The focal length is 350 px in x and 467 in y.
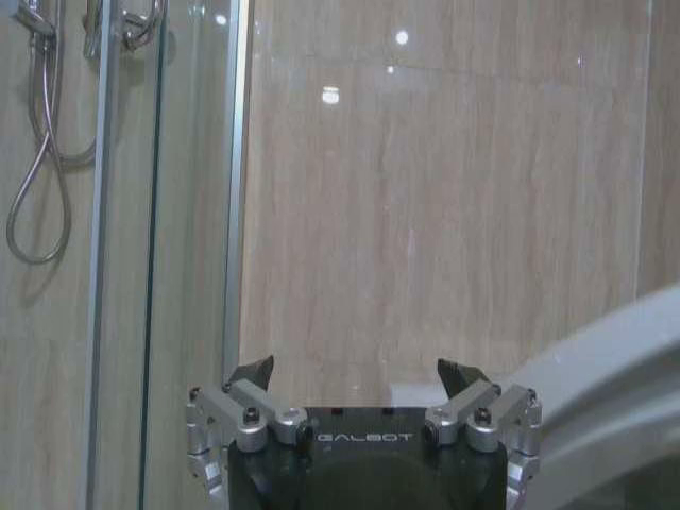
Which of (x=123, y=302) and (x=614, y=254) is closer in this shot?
(x=123, y=302)

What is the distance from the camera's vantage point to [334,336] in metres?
0.85

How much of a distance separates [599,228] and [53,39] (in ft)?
4.74

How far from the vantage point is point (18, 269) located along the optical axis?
2.820 ft

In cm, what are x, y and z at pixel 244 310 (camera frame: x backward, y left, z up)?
(-84.5, 23.5, -9.2)

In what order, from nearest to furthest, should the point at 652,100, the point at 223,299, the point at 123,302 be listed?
the point at 123,302, the point at 223,299, the point at 652,100

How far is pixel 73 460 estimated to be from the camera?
2.778 feet

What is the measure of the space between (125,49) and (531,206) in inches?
36.08

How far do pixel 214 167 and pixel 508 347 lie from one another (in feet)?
2.61

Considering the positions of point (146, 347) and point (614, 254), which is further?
point (614, 254)

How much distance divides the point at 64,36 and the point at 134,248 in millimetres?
751

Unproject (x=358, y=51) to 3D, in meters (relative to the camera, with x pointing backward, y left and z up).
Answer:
(-0.891, -0.044, 0.403)

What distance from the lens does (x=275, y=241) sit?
860 millimetres

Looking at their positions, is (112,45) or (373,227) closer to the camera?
(112,45)

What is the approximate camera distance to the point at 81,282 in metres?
0.86

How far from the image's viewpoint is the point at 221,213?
0.79 m

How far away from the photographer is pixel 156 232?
47.5 centimetres

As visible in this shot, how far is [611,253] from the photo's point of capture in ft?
3.00

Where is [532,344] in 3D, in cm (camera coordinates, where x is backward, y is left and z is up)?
(-90.1, -50.0, -16.6)

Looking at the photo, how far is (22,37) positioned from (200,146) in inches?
23.96

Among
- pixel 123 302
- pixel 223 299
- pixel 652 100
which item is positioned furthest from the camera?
pixel 652 100

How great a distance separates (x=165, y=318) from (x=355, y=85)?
620 mm

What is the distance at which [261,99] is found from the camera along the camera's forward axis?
2.881ft
